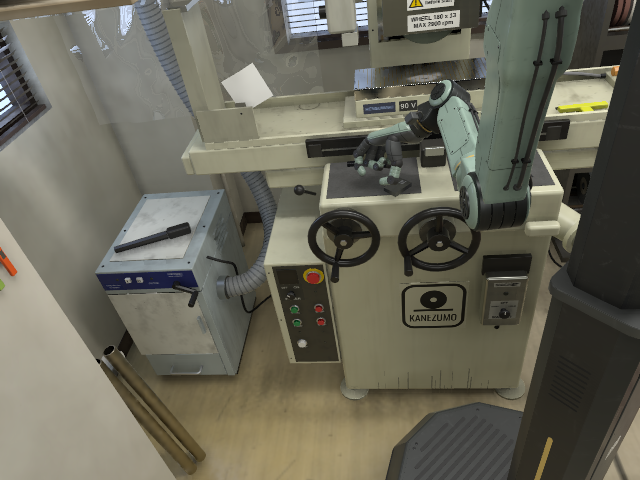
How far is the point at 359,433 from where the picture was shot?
5.555 feet

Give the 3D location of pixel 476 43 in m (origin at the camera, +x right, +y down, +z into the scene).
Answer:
(0.655, -0.823, 2.040)

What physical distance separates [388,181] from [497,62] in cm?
56.2

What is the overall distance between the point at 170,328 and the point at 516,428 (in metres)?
1.178

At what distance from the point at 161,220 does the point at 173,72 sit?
20.41 inches

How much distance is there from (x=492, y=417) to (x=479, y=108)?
2.886ft

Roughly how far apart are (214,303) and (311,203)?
0.499 m

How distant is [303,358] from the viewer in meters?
1.702

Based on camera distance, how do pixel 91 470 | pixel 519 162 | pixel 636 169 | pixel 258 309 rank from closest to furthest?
pixel 636 169 < pixel 519 162 < pixel 91 470 < pixel 258 309

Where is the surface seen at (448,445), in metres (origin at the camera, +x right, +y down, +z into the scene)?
(0.358, 0.572, 1.357)

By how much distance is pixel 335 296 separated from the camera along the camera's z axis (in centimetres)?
149.4

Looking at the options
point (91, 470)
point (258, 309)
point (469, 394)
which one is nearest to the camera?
point (91, 470)

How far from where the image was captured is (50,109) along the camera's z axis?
5.591 ft

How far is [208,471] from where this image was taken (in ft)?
5.435

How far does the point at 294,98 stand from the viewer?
1.559 meters

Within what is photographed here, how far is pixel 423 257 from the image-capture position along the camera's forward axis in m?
1.367

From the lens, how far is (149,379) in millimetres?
1988

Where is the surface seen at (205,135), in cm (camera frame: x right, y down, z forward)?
(-32.5, -29.6, 138.2)

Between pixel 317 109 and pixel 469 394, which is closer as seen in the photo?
pixel 317 109

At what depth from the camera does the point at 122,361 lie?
1.360 metres

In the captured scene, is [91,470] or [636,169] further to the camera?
[91,470]

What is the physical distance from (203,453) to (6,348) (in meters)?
0.995

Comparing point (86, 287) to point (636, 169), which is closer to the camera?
point (636, 169)
